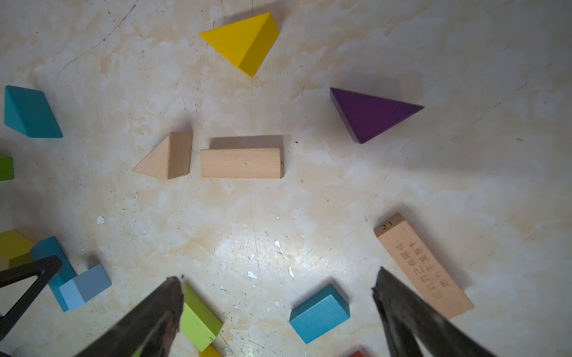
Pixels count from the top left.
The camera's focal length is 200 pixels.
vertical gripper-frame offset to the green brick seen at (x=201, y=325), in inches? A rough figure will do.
5 in down.
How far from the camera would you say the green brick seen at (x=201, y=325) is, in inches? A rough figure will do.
8 in.
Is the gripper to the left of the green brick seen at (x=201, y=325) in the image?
No.
